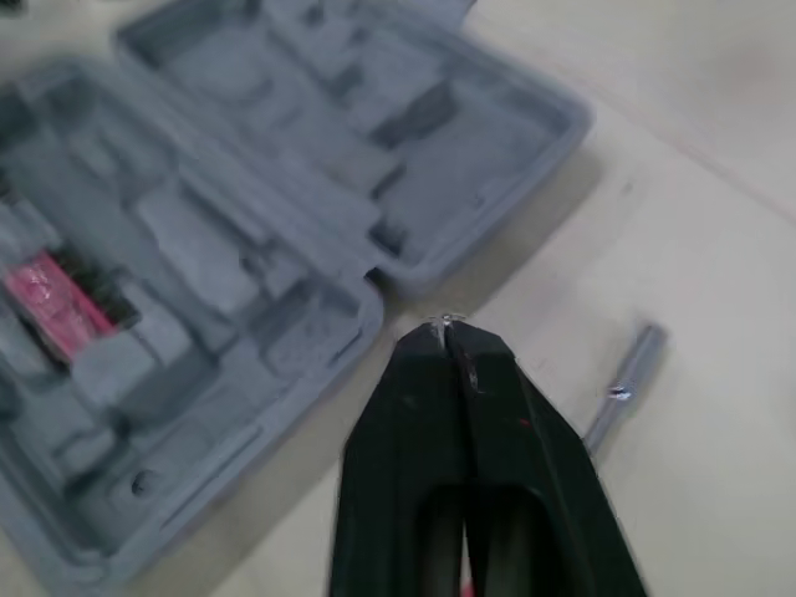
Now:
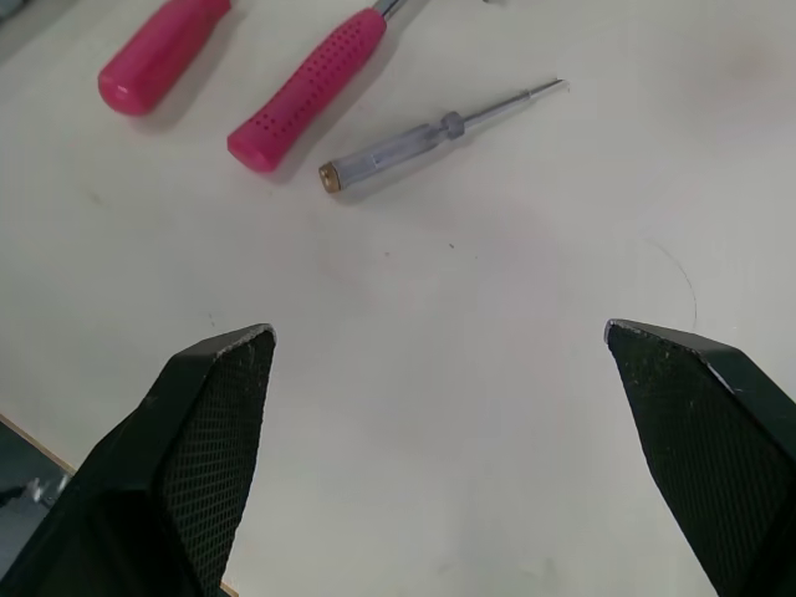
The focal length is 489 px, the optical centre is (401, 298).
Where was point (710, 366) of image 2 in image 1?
on the gripper
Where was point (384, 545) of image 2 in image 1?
out of view
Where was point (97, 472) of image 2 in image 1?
on the gripper
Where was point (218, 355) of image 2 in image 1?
on the gripper
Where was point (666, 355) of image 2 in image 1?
on the gripper
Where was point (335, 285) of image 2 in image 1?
out of view
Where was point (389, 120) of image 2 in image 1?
out of view
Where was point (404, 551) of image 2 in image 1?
out of view
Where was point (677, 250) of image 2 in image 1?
out of view
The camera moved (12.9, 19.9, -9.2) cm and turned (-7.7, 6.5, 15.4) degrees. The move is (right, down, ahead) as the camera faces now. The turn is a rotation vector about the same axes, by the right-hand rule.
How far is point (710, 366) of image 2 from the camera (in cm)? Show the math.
Match in image 1: it moves with the camera, so can't triangulate
Depth by eye ~ 7.0 cm
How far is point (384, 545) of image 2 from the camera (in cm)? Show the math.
Match in image 1: out of view, so can't triangulate
Depth by eye ~ 16.0 cm
